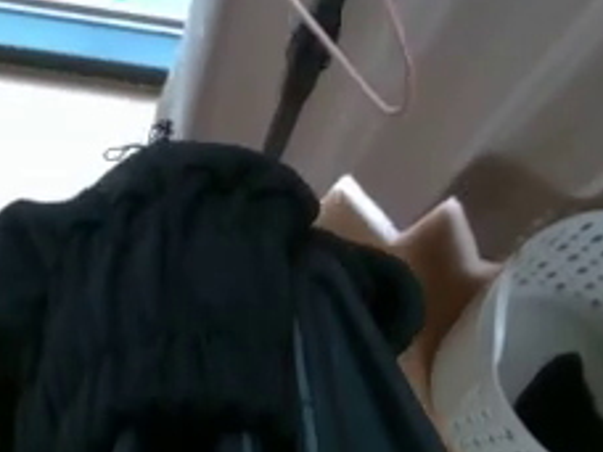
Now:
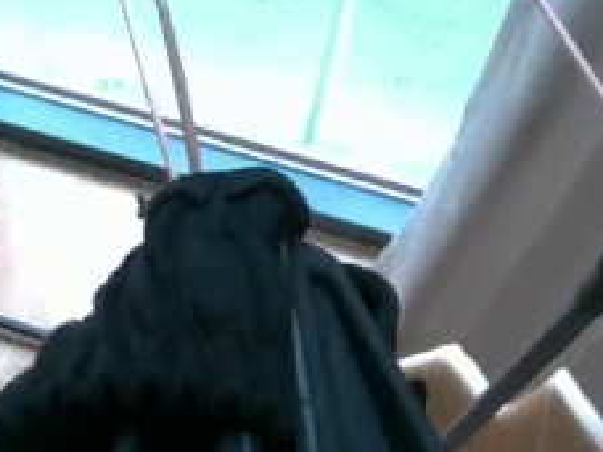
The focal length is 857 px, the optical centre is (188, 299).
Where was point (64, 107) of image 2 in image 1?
out of view
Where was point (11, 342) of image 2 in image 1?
out of view
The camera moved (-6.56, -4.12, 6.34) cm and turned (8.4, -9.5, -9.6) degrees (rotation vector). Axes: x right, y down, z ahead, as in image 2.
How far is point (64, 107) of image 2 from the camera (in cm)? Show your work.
Same point in image 1: out of view, so can't triangulate
Depth by eye ≈ 145.0 cm
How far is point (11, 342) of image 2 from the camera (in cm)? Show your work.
Same point in image 1: out of view, so can't triangulate
Depth by eye ≈ 130.5 cm
